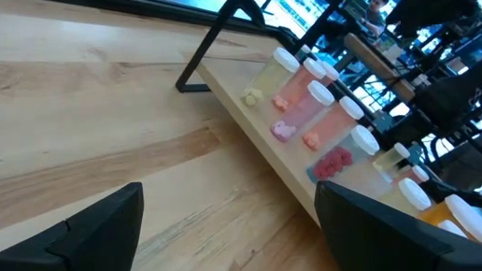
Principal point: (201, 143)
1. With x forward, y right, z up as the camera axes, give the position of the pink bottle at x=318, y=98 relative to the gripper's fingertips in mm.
[158, 93, 58]
